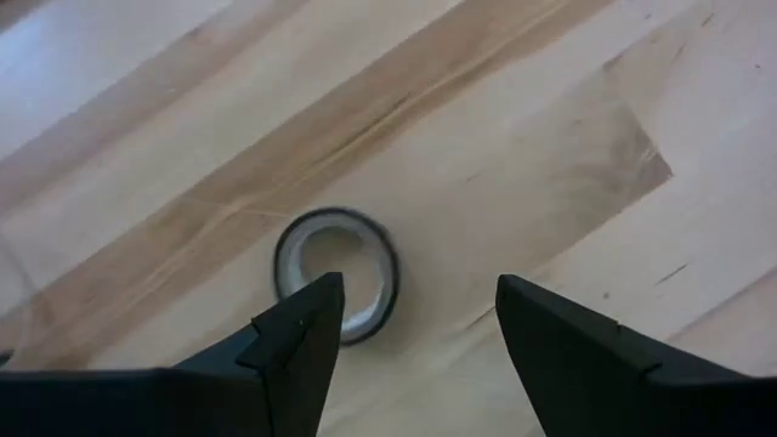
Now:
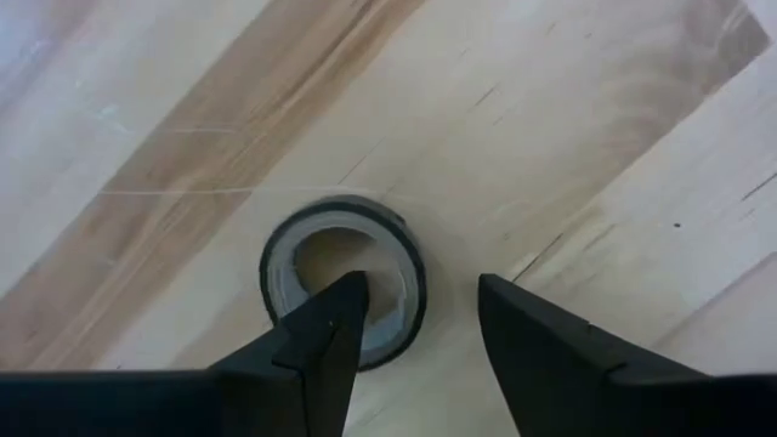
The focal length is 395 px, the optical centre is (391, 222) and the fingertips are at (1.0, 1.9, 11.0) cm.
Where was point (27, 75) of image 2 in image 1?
[151, 111]
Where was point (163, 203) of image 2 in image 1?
[221, 214]
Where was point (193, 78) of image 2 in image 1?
[262, 133]
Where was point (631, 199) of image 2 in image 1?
[575, 269]
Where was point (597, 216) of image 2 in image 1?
[548, 277]
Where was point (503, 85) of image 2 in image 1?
[485, 171]
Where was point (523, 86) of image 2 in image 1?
[500, 174]
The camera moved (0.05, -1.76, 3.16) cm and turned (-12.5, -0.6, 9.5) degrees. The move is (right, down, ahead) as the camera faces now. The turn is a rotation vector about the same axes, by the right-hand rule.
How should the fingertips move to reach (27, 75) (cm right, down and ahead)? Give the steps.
Same point in image 1: (151, 111)
Lens distortion: small
Without the rotation = (151, 111) rotated by (12.5, 0.6, -9.5) degrees = (115, 58)
Disparity in x = 115 − 27 = 88 px
Pixels from centre = 115 − 391 = -276 px
Depth = (focal length × move right − pixels from centre × move ahead) / disparity = (395 × 0.05 − (-276) × 3.16) / 88 = (19.75 − (-872.16)) / 88 = 891.91 / 88 = 10.1 cm
Right of the camera ≈ -9.5 cm
Down from the camera ≈ -3.8 cm
From the fingertips = (right, down, depth) − fingertips = (-9.5, -3.8, 10.1) − (1.0, 1.9, 11.0) = (-10.5, -5.7, -0.9) cm
Is that point where the fingertips would close? no
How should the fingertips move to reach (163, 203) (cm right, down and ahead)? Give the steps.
Same point in image 1: (221, 214)
Lens distortion: small
Without the rotation = (221, 214) rotated by (12.5, 0.6, -9.5) degrees = (216, 155)
Disparity in x = 216 − 163 = 53 px
Pixels from centre = 216 − 391 = -175 px
Depth = (focal length × move right − pixels from centre × move ahead) / disparity = (395 × 0.05 − (-175) × 3.16) / 53 = (19.75 − (-553)) / 53 = 572.75 / 53 = 10.8 cm
Right of the camera = (x − centre x) × depth / focal length = (163 − 391) × 10.8 / 395 = -6.2 cm
Down from the camera = (y − centre y) × depth / focal length = (203 − 222) × 10.8 / 395 = -0.5 cm
From the fingertips = (right, down, depth) − fingertips = (-6.2, -0.5, 10.8) − (1.0, 1.9, 11.0) = (-7.2, -2.4, -0.2) cm
Is that point where the fingertips would close? no
